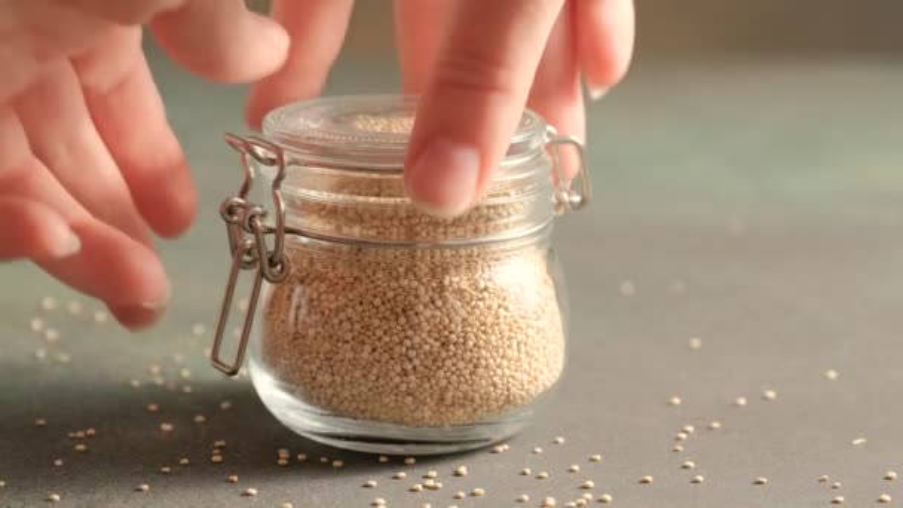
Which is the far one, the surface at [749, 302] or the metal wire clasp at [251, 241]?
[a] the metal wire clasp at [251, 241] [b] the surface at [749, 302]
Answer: [b]
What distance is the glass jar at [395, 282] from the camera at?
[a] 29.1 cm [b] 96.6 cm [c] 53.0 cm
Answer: [c]
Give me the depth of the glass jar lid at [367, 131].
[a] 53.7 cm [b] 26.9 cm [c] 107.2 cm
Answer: [a]
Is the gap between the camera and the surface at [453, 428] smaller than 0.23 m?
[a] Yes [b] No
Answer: [b]
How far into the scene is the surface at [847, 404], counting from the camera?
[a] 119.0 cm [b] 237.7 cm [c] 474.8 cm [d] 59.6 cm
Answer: [d]
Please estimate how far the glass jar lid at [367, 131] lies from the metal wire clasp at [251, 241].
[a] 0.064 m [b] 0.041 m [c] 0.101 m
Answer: [b]
